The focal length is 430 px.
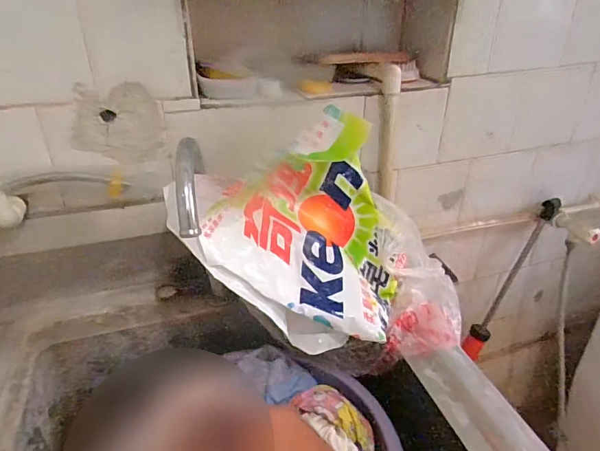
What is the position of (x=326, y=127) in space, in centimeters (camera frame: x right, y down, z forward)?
(3.5, -13.1, 57.6)

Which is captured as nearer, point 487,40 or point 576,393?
point 487,40

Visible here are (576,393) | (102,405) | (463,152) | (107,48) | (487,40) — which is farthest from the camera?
(576,393)

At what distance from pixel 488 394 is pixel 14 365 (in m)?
0.566

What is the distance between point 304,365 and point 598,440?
794 millimetres

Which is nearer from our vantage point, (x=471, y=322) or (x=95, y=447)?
(x=95, y=447)

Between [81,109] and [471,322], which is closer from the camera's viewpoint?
[81,109]

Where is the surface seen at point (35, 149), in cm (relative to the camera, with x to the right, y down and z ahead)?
(-34.4, -9.9, 55.9)

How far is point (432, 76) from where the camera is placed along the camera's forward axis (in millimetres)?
683

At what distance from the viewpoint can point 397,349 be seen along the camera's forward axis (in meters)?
0.552

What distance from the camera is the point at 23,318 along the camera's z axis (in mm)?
587

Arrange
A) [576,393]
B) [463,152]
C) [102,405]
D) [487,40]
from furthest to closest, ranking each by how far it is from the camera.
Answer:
1. [576,393]
2. [463,152]
3. [487,40]
4. [102,405]

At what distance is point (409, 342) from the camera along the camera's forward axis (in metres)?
0.554

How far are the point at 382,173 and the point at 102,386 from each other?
531 millimetres

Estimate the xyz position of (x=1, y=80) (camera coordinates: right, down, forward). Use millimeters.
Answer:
(-364, -176, 525)

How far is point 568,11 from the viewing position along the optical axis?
0.679m

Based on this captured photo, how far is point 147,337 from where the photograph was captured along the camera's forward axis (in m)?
0.615

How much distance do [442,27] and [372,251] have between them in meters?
0.352

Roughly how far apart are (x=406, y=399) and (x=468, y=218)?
430 millimetres

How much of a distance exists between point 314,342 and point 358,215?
190 millimetres

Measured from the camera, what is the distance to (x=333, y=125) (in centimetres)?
57.1

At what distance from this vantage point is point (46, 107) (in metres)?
0.547

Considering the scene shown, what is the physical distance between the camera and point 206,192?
0.540 metres
